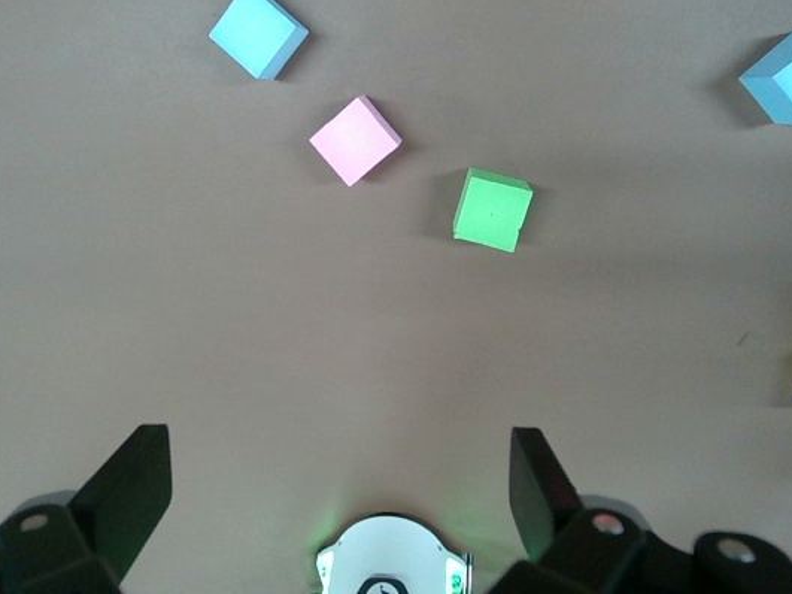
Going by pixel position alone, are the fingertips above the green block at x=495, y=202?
No.

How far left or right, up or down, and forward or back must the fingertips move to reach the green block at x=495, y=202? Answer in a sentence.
I can touch the green block at x=495, y=202 with my fingertips by moving 122 millimetres right, 66 millimetres up and 388 millimetres forward.

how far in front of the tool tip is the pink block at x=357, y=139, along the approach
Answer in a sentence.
The forward offset of the pink block at x=357, y=139 from the gripper's fingertips along the gripper's pointing direction is 391 millimetres.

